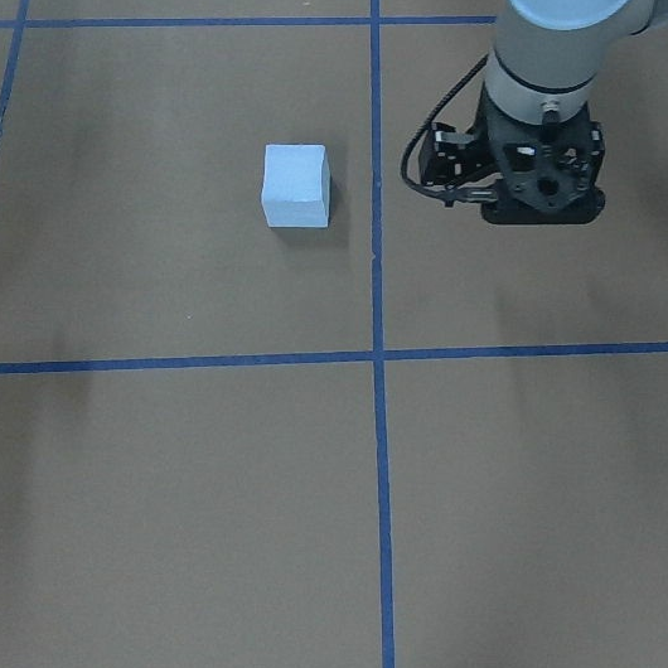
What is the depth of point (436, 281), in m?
0.871
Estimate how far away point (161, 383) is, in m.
0.815
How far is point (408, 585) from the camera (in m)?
0.750
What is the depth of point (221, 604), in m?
0.741
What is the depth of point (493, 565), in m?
0.758
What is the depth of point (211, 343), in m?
0.835
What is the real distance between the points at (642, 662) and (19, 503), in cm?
55.4
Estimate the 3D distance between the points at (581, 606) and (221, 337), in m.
0.410
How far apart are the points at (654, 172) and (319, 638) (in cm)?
56.4
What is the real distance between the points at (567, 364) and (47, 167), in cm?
57.0
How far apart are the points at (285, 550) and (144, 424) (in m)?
0.175
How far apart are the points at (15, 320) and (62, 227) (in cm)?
10.2
